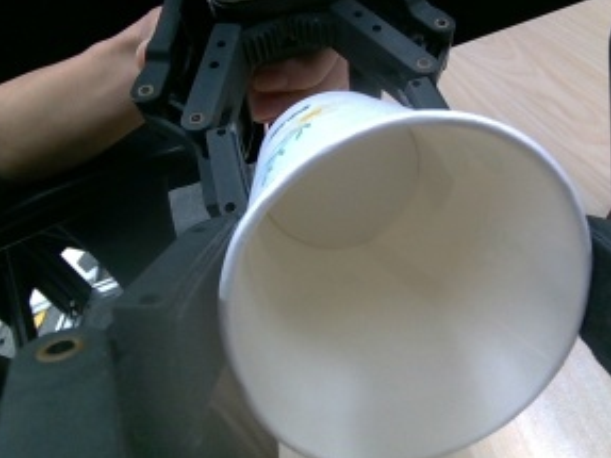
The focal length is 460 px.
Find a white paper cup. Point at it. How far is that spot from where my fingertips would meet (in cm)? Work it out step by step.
Where the fingertips would meet: at (399, 239), depth ≈ 11.2 cm
White paper cup: at (405, 282), depth ≈ 13.3 cm
Ahead = object depth − fingertip depth = 13.3 − 11.2 = 2.1 cm
Right of the fingertips ≈ 0.3 cm
Down from the fingertips ≈ 1.4 cm
Straight-line distance = √(ahead² + right² + down²) = √(2.1² + 0.3² + 1.4²) = 2.5 cm
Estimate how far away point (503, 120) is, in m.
0.367
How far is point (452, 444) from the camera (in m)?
0.097
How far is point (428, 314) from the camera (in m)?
0.121
